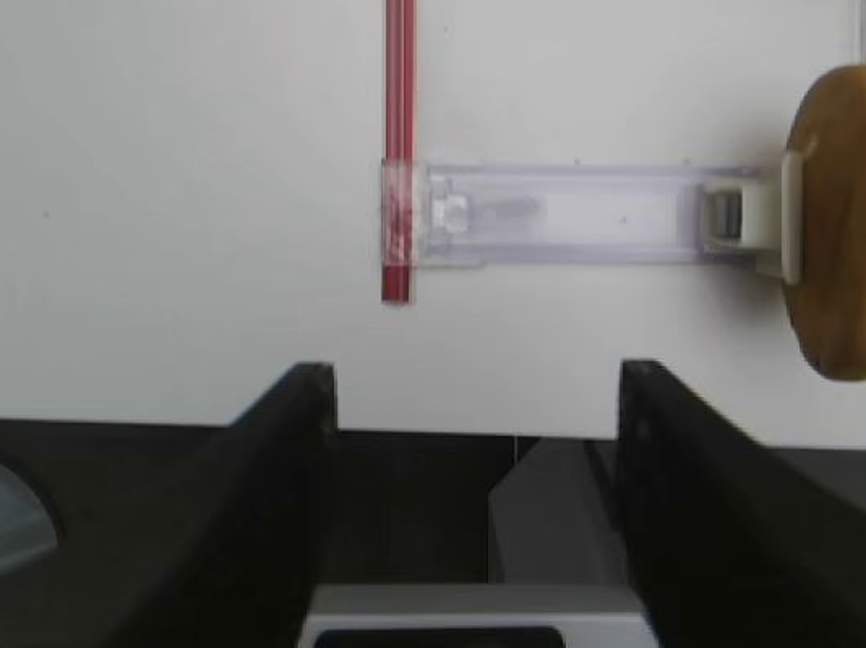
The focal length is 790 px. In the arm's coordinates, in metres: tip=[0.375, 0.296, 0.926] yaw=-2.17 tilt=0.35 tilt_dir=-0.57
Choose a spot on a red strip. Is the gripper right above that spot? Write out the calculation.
Red strip: at (399, 122)
Spot straight below the gripper: (476, 300)
Gap right in the image ~ -0.027 m
Gap up in the image ~ 0.065 m
Image right, in the arm's axes = (cos(yaw), sin(yaw)) = (cos(-2.17), sin(-2.17)) = (-0.564, -0.826)
Image up, in the arm's axes = (-sin(yaw), cos(yaw)) = (0.826, -0.564)
Move = gap right * image right + gap up * image up = -0.027 * (-0.564, -0.826) + 0.065 * (0.826, -0.564) = (0.069, -0.014) m
Target = tip + move = (0.375, 0.296) + (0.069, -0.014) = (0.444, 0.282) m
Length of the move = sqrt(0.069**2 + (-0.014)**2) = 0.070 m
Lined up (within 0.02 m)? 0.070 >= 0.02, so no
